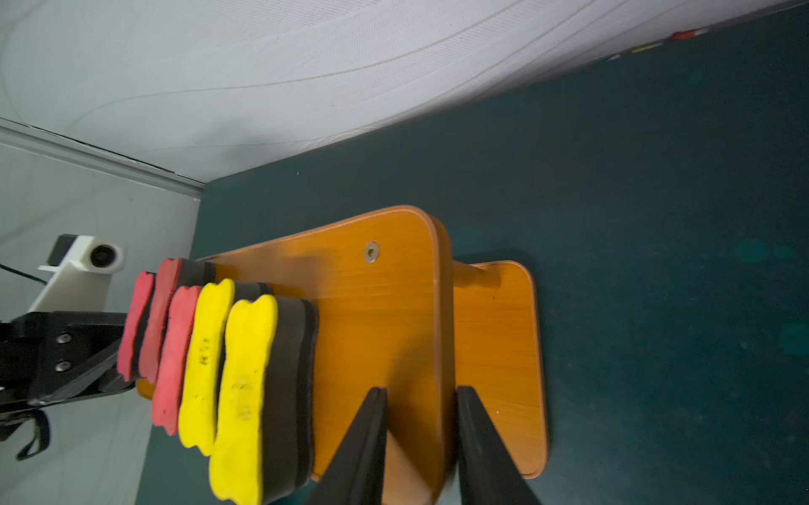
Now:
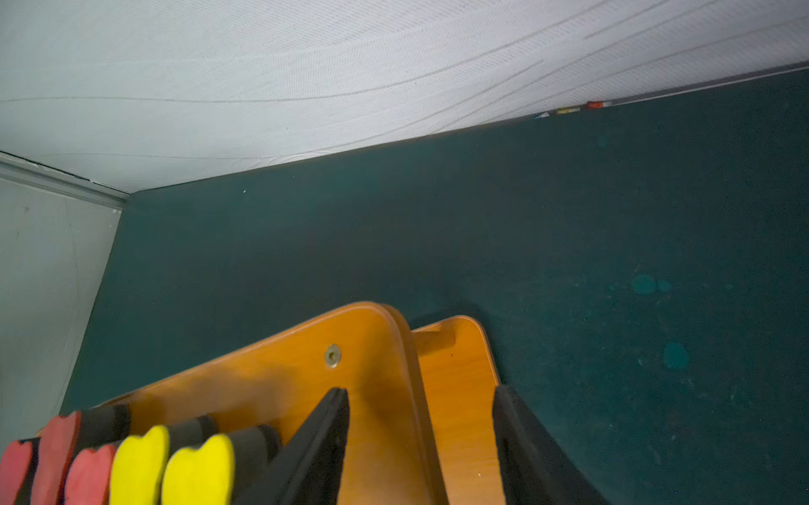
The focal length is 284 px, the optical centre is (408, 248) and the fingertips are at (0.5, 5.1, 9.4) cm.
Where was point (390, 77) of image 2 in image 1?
[435, 33]
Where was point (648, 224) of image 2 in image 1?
[767, 176]
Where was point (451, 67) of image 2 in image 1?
[501, 12]
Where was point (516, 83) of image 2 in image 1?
[580, 21]
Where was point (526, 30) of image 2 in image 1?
out of view
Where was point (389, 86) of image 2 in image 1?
[433, 45]
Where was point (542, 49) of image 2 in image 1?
out of view
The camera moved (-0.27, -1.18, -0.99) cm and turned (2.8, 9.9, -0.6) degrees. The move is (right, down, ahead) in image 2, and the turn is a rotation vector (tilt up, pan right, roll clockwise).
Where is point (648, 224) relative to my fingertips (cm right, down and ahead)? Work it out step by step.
Match in image 1: (767, 176)
Lens distortion: small, but non-square pixels can throw off triangulation
Estimated depth ≈ 20.3 cm
Right of the camera = (x − centre x) × depth / focal length = (648 − 408) × 20.3 / 284 = 17.2 cm
Down from the camera = (y − centre y) × depth / focal length = (224 − 248) × 20.3 / 284 = -1.7 cm
Offset = (right, down, depth) − fingertips = (17.2, -1.7, 20.3) − (0.5, 5.1, 9.4) = (16.7, -6.8, 10.9) cm
Between the fingers? no
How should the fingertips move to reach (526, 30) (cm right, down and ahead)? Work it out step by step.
Match in image 1: out of view, so can't triangulate
Estimated depth ≈ 21.0 cm
Right of the camera ≈ 8.7 cm
Down from the camera ≈ -15.1 cm
Offset = (right, down, depth) − fingertips = (8.7, -15.1, 21.0) − (0.5, 5.1, 9.4) = (8.2, -20.2, 11.6) cm
Between the fingers? no
